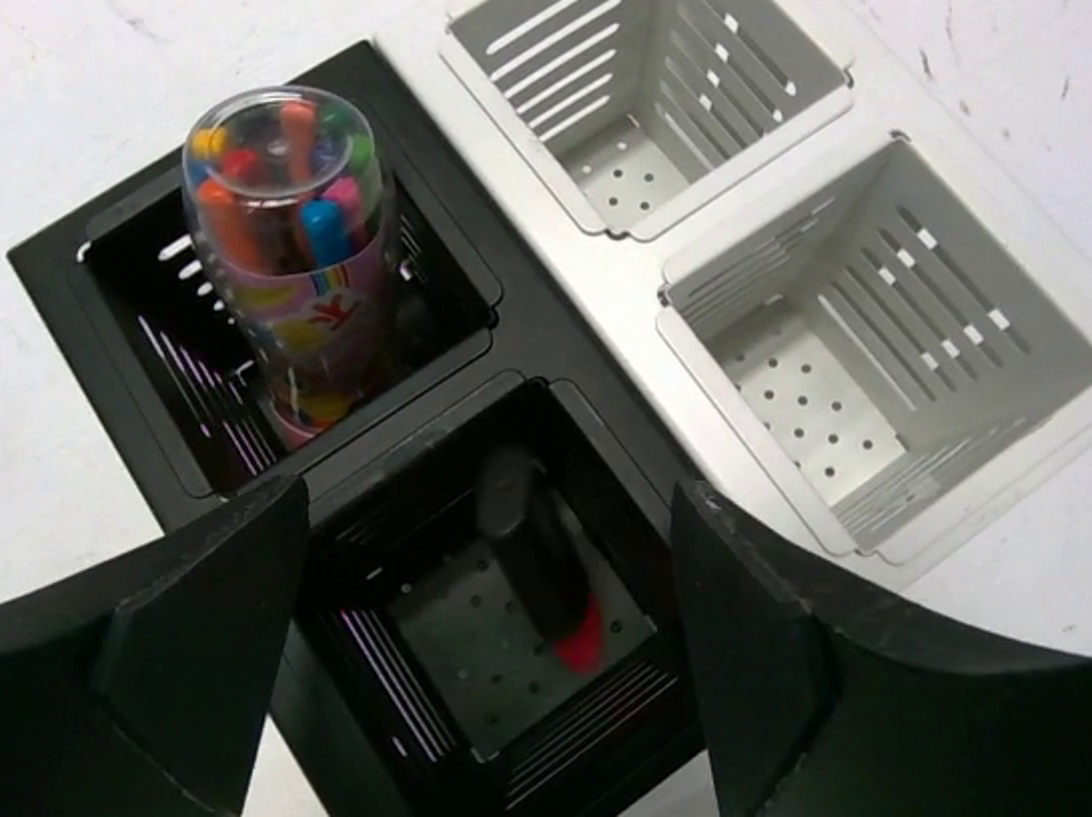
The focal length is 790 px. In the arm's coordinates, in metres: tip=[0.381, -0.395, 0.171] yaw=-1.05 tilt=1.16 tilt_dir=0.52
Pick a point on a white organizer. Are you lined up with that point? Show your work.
White organizer: pixel (878, 349)
Going straight down, the gripper lands at: (493, 532)
Offset right in the image: about 0.127 m
Offset up in the image: about 0.067 m
Image right, in the arm's axes = (cos(yaw), sin(yaw)) = (cos(-1.05), sin(-1.05)) = (0.498, -0.867)
Image up, in the arm's axes = (-sin(yaw), cos(yaw)) = (0.867, 0.498)
Move = offset right * image right + offset up * image up = 0.127 * (0.498, -0.867) + 0.067 * (0.867, 0.498) = (0.121, -0.077) m
Target = tip + move = (0.381, -0.395) + (0.121, -0.077) = (0.502, -0.472) m
Length of the move = sqrt(0.121^2 + (-0.077)^2) = 0.143 m
Lined up (within 0.02 m)? 0.143 >= 0.02, so no
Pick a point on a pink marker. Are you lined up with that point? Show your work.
Pink marker: pixel (343, 191)
Going straight down, the gripper lands at: (493, 532)
Offset right in the image: about -0.032 m
Offset up in the image: about 0.068 m
Image right, in the arm's axes = (cos(yaw), sin(yaw)) = (cos(-1.05), sin(-1.05)) = (0.498, -0.867)
Image up, in the arm's axes = (-sin(yaw), cos(yaw)) = (0.867, 0.498)
Move = offset right * image right + offset up * image up = -0.032 * (0.498, -0.867) + 0.068 * (0.867, 0.498) = (0.043, 0.062) m
Target = tip + move = (0.381, -0.395) + (0.043, 0.062) = (0.424, -0.333) m
Length of the move = sqrt(0.043^2 + 0.062^2) = 0.075 m
Lined up (within 0.02 m)? 0.075 >= 0.02, so no
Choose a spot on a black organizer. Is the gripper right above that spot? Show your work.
Black organizer: pixel (383, 715)
Going straight down, the gripper lands at: (493, 532)
Offset right in the image: about -0.024 m
Offset up in the image: about -0.043 m
Image right, in the arm's axes = (cos(yaw), sin(yaw)) = (cos(-1.05), sin(-1.05)) = (0.498, -0.867)
Image up, in the arm's axes = (-sin(yaw), cos(yaw)) = (0.867, 0.498)
Move = offset right * image right + offset up * image up = -0.024 * (0.498, -0.867) + (-0.043) * (0.867, 0.498) = (-0.049, -0.001) m
Target = tip + move = (0.381, -0.395) + (-0.049, -0.001) = (0.332, -0.396) m
Length of the move = sqrt((-0.049)^2 + (-0.001)^2) = 0.049 m
Lined up (within 0.02 m)? 0.049 >= 0.02, so no
